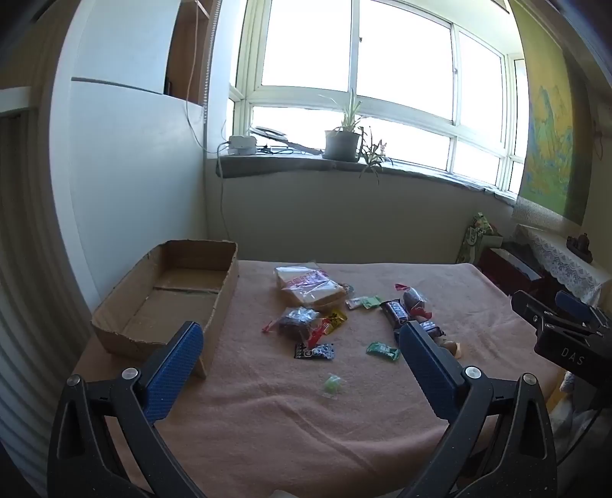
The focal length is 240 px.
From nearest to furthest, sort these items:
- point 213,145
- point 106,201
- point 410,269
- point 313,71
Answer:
point 106,201 → point 410,269 → point 213,145 → point 313,71

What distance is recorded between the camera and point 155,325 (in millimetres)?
289

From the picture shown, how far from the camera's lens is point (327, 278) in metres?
0.378

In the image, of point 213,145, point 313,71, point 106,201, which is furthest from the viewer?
point 313,71

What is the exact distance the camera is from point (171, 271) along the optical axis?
16.56 inches

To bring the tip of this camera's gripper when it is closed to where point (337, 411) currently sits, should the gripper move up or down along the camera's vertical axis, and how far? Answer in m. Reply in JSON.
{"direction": "down", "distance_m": 0.133}

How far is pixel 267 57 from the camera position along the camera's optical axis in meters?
1.154

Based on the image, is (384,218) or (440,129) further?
(440,129)

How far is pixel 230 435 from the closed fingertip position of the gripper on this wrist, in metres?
0.165

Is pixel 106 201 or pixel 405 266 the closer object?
pixel 106 201

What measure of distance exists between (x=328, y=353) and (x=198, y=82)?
2.904ft

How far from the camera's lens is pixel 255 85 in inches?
48.27

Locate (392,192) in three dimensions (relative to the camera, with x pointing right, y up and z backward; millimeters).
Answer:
(354, 239, -847)

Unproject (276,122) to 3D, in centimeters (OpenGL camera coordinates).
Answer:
(-16.4, 85.5, -135.4)

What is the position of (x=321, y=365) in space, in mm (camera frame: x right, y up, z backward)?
(25, -137, -268)

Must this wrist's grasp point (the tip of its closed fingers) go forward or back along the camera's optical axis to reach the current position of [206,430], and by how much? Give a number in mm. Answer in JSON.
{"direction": "forward", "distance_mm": 42}

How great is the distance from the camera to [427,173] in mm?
843

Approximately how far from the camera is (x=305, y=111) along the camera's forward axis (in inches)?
52.41

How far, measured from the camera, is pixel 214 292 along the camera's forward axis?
1.248 ft

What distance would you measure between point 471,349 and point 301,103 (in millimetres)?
1538

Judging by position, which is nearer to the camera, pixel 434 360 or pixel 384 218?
pixel 434 360

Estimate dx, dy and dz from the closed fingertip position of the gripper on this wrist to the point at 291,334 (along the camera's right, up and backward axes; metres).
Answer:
(-0.014, -0.073, -0.175)

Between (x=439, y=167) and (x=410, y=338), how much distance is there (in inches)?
76.49

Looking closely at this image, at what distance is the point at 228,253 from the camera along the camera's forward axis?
432mm

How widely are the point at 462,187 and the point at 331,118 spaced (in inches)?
37.14

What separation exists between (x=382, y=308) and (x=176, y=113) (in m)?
0.678

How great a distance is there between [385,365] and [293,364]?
119 mm
